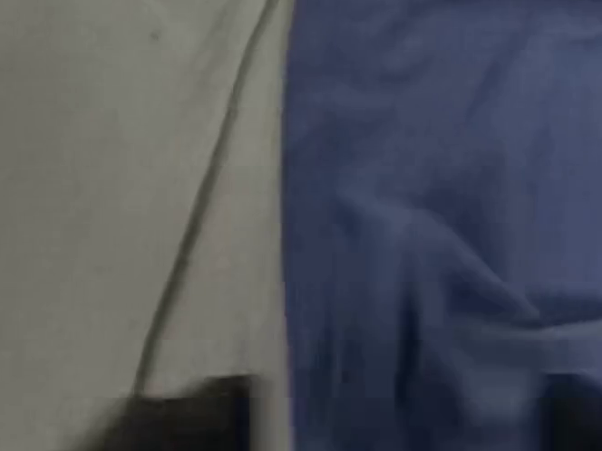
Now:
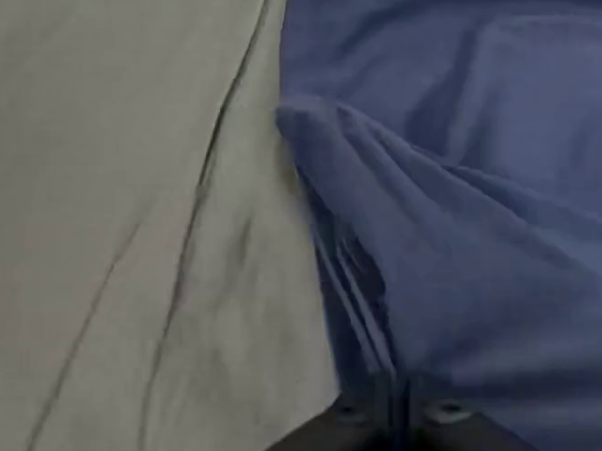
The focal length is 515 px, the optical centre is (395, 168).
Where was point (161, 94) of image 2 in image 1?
[43, 290]
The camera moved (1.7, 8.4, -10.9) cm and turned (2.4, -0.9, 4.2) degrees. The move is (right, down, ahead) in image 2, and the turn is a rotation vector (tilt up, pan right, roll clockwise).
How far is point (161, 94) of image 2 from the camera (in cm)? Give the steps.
In image 1: (43, 290)
Lens distortion: too large to triangulate
Depth by eye: about 23.4 cm
